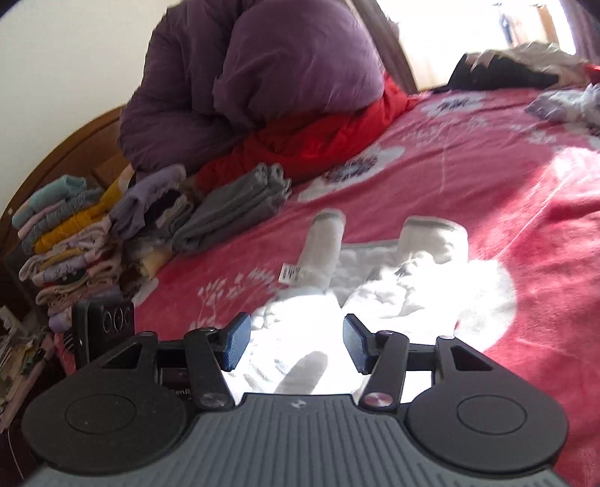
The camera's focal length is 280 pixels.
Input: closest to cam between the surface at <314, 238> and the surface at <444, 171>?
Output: Going with the surface at <314, 238>.
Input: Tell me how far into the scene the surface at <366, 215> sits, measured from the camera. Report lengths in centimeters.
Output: Its depth is about 38.3cm.
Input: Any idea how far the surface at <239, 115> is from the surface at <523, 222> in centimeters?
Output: Approximately 63.5cm.
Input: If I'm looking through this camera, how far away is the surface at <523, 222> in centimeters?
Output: It's 22.6cm away.
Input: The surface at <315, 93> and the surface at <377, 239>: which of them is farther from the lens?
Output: It would be the surface at <315, 93>.
